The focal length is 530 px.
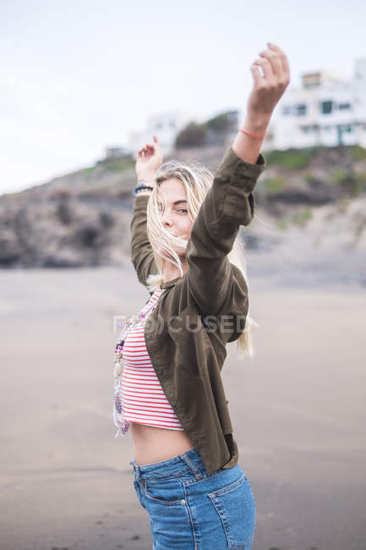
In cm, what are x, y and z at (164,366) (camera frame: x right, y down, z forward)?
(-6, 28, 161)

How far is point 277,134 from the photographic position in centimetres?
4262

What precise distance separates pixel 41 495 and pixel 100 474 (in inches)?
18.5

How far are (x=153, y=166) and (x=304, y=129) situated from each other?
138 ft

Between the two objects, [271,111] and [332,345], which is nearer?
[271,111]

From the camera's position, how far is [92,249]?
2784 cm

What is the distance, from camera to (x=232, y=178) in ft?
4.23

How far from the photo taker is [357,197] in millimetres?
22781

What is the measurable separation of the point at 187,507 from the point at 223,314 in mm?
591

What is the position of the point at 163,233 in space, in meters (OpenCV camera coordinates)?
(-0.06, -0.13, 1.67)

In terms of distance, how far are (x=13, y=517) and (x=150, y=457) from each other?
7.57 feet

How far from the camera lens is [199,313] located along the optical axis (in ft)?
4.98

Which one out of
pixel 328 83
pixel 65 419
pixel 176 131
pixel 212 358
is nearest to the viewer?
pixel 212 358

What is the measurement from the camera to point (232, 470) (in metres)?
1.65

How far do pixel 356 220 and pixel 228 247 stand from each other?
20779mm

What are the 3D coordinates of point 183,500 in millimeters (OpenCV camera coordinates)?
(0, 678, 1599)

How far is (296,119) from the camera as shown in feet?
137

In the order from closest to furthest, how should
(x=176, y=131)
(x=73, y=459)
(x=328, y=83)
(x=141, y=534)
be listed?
(x=141, y=534), (x=73, y=459), (x=328, y=83), (x=176, y=131)

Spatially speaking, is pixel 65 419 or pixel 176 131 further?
pixel 176 131

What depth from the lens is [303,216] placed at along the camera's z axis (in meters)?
23.4

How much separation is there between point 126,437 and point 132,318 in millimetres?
3053

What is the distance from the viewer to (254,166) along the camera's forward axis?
130cm

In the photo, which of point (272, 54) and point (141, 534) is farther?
point (141, 534)
